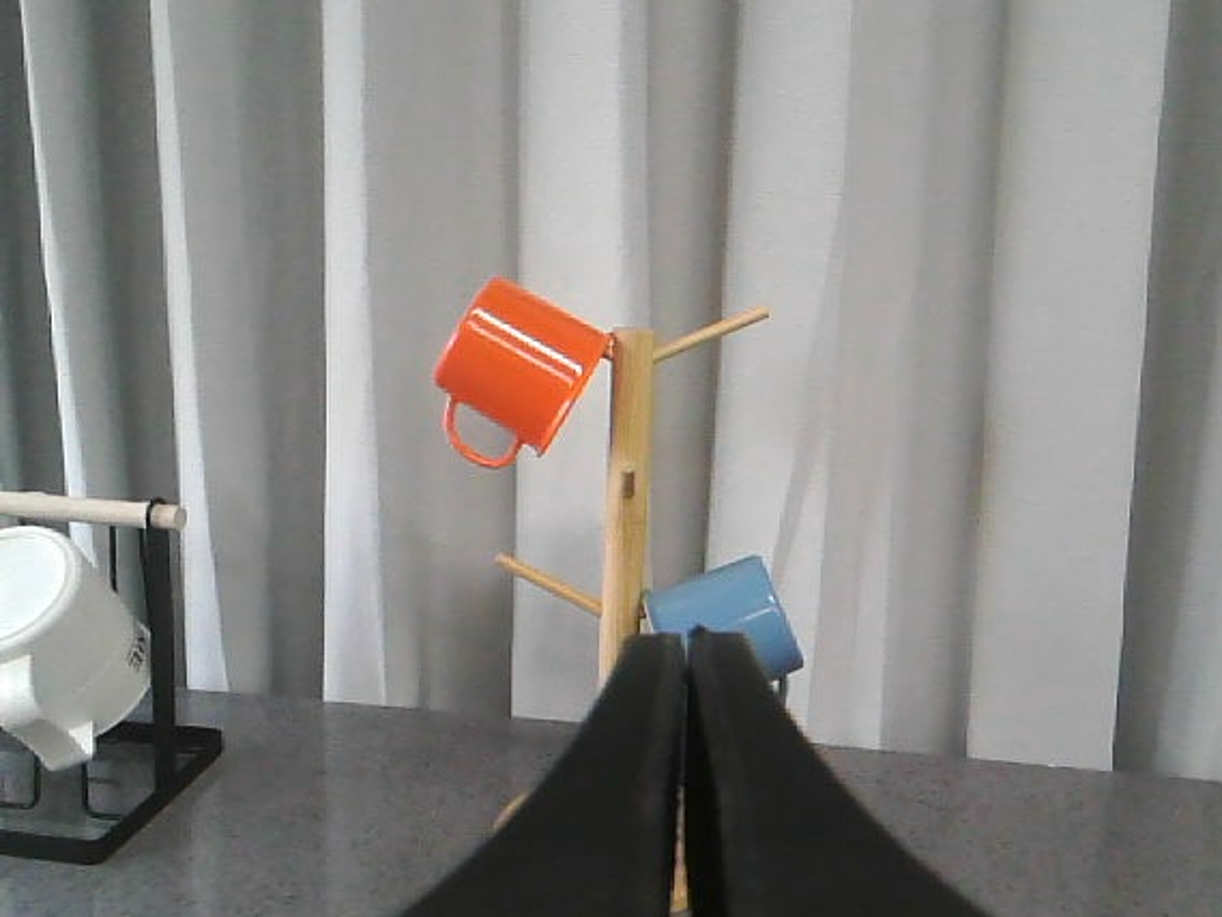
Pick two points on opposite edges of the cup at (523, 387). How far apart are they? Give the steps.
Actual size ≈ 6.6 cm
Endpoints: (449, 341), (566, 413)
Apparent size = √((566 - 449)² + (413 - 341)²) = 137 px
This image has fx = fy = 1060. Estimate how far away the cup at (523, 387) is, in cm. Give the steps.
Depth = focal length × actual size / apparent size = 1060 × 6.6 / 137 = 51.1 cm
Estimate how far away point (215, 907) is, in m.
0.52
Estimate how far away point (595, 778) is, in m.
0.08
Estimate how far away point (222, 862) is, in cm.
55.8
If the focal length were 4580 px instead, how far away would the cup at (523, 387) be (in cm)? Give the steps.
Depth = focal length × actual size / apparent size = 4580 × 6.6 / 137 = 220.6 cm
